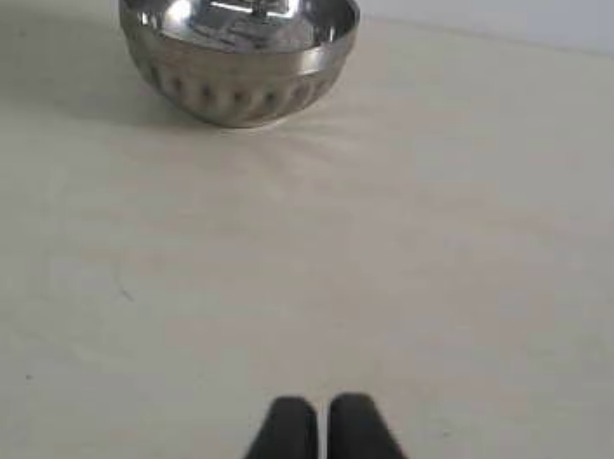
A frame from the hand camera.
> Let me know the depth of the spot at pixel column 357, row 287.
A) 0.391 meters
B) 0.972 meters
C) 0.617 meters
A)
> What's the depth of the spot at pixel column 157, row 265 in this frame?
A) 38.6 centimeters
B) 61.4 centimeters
A)
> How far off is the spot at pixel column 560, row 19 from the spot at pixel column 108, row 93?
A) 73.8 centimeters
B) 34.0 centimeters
B)
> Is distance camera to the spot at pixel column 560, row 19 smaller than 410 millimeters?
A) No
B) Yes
A)
